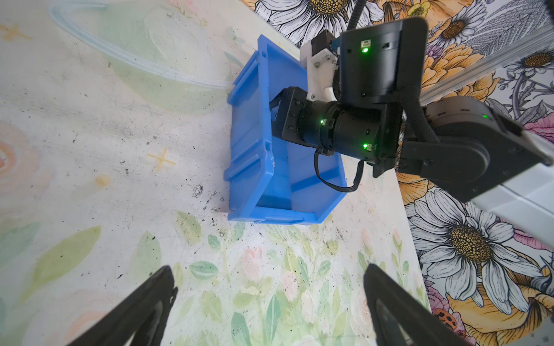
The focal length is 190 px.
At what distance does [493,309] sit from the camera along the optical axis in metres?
0.541

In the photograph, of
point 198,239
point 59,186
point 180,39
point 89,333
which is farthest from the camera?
point 180,39

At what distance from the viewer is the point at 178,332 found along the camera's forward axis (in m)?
0.210

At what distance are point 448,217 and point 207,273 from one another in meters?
0.797

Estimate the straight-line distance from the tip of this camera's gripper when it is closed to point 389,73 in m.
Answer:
0.178

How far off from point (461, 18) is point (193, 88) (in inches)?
29.49

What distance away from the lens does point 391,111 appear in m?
0.185

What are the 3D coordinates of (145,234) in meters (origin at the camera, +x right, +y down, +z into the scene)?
(-0.140, 0.071, 0.219)

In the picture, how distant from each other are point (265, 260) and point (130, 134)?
0.246 metres

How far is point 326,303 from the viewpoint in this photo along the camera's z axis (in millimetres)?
346

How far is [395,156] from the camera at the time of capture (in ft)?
0.660

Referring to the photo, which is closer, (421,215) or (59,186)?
(59,186)

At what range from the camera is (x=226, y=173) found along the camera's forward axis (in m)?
0.291

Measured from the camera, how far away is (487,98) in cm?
64.1

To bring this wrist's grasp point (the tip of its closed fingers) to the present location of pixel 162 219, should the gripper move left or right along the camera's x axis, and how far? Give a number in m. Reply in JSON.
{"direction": "left", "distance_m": 0.129}

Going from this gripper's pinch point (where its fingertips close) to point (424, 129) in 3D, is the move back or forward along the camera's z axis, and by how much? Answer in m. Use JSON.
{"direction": "forward", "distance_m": 0.068}

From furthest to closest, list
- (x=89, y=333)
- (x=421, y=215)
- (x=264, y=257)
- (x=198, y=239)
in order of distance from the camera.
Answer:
(x=421, y=215) > (x=264, y=257) > (x=198, y=239) > (x=89, y=333)

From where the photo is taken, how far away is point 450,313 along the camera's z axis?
60.3cm

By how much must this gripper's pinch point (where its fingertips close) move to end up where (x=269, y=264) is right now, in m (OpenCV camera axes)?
(0.000, 0.092, 0.208)

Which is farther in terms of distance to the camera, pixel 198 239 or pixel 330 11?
pixel 330 11

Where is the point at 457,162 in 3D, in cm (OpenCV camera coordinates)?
(14.9, -0.3, 15.4)

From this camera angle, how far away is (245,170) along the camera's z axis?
0.252 m

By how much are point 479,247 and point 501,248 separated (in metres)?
0.044

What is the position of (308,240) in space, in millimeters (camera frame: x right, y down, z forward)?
(73, 131, 368)

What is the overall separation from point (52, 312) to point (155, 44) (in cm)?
32.1

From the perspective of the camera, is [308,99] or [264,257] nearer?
[308,99]

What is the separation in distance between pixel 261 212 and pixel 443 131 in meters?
0.199
